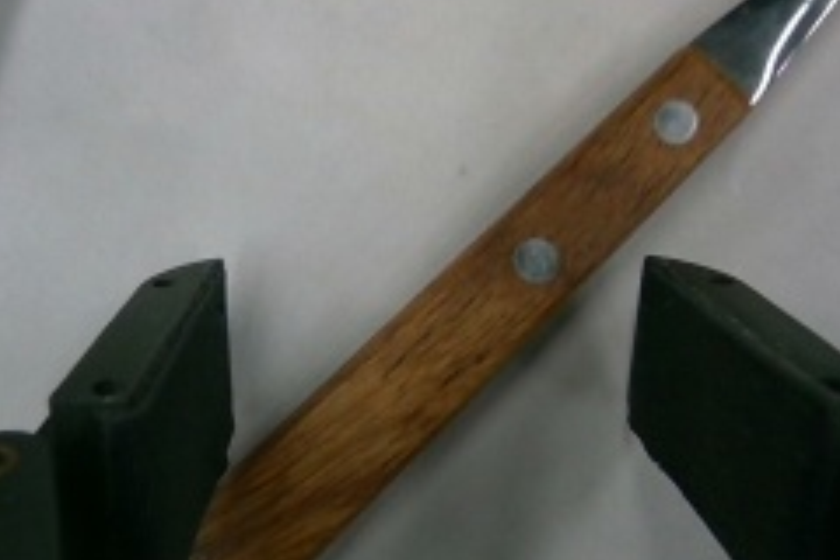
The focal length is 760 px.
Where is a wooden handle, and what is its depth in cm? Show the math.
Pixel: (306, 481)
Edges: (424, 292), (498, 367)
Size in the image = √((498 - 424)² + (367 - 292)²) = 105 px
Actual size ≈ 1.4 cm
Depth = focal length · actual size / size in the image = 760 · 1.4 / 105 = 10.1 cm
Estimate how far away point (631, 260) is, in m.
0.113
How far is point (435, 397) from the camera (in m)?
0.100
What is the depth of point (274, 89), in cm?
11.7
